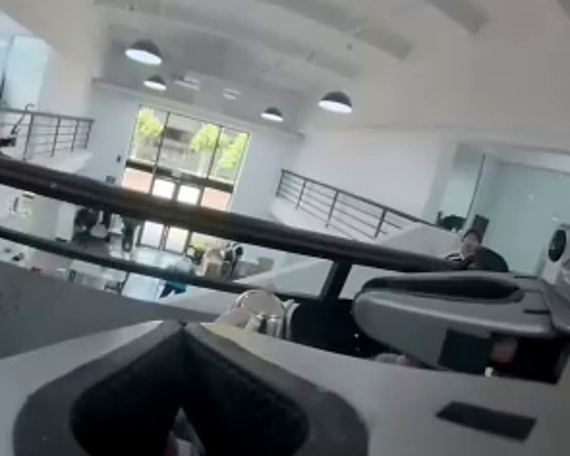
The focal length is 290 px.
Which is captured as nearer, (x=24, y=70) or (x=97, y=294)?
(x=97, y=294)

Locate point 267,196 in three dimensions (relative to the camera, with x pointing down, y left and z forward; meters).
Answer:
(-0.809, 0.423, 7.591)

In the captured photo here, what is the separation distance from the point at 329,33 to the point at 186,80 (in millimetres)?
3280

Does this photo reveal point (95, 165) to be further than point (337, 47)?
Yes

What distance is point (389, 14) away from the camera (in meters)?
3.64

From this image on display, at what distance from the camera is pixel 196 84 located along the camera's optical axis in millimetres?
5880

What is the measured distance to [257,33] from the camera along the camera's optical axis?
14.846ft

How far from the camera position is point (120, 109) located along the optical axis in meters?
5.72

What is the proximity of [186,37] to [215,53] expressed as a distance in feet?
2.41

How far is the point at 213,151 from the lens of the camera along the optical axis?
688.3 cm

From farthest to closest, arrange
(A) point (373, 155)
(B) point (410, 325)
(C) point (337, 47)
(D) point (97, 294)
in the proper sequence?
1. (A) point (373, 155)
2. (C) point (337, 47)
3. (D) point (97, 294)
4. (B) point (410, 325)

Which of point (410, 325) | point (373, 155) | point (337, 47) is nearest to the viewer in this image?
point (410, 325)

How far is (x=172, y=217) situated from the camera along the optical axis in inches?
30.01

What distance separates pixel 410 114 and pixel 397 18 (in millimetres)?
1494

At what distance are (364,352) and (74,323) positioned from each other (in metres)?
0.77

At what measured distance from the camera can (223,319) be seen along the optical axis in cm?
53.1

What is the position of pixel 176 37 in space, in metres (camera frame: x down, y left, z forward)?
(-3.820, 1.943, 4.783)

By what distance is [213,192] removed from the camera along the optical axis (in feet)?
23.91

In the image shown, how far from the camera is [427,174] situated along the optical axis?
449.3 centimetres

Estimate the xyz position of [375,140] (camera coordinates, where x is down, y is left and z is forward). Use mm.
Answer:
(-1562, -1732, 5478)

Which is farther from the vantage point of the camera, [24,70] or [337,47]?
[337,47]

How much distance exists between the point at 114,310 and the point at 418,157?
4922 mm

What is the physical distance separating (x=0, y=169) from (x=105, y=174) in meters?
6.80
